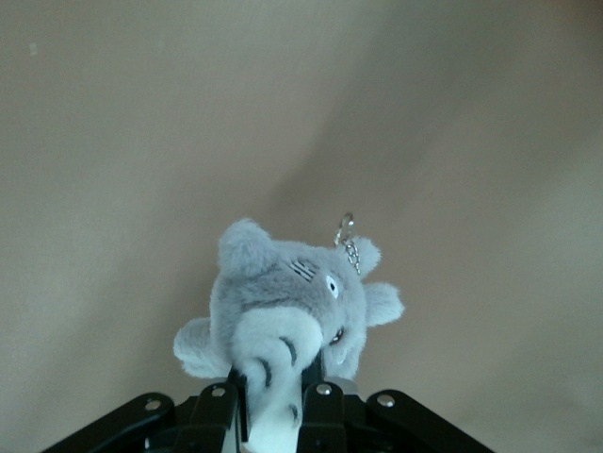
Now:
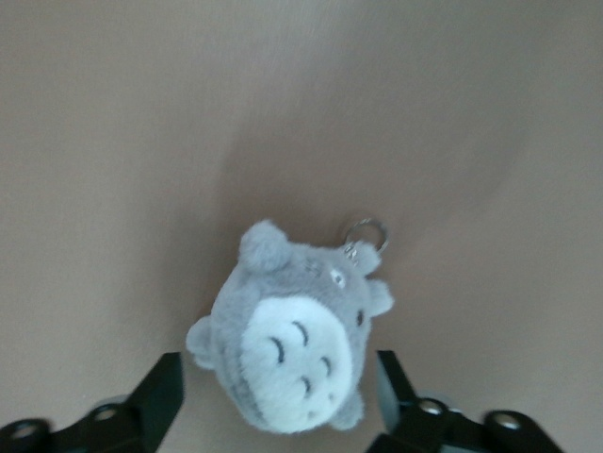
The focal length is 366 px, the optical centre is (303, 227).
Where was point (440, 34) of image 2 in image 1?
[284, 174]
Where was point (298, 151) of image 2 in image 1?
[186, 225]
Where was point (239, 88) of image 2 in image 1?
[153, 181]
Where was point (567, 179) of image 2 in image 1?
hidden
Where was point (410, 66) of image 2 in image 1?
[264, 189]
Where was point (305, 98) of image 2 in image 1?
[195, 195]
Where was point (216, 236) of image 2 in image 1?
[124, 266]
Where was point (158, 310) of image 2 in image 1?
[76, 306]
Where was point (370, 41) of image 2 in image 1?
[241, 170]
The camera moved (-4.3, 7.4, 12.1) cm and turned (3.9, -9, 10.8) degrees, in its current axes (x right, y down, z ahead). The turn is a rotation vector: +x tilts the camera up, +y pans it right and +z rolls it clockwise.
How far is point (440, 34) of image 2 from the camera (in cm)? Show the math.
Match in image 1: (284, 174)
Lens distortion: small
Corrected for the turn = (284, 174) rotated by (-3.9, 9, -10.8) degrees = (334, 198)
Parallax in y = 198 - 34 = 164 px
Pixels from centre = 198 - 227 = -29 px
Depth = (focal length * move down - pixels from centre * move ahead) / parallax = (366 * 7.4 - (-29) * 12.1) / 164 = (2708.4 - (-350.9)) / 164 = 3059.3 / 164 = 18.7 cm
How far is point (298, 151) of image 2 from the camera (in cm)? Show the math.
Match in image 1: (186, 225)
Lens distortion: small
Corrected for the turn = (186, 225) rotated by (-3.9, 9, -10.8) degrees = (250, 265)
Parallax in y = 265 - 151 = 114 px
Pixels from centre = 265 - 227 = 38 px
Depth = (focal length * move down - pixels from centre * move ahead) / parallax = (366 * 7.4 - 38 * 12.1) / 114 = (2708.4 - 459.8) / 114 = 2248.6 / 114 = 19.7 cm
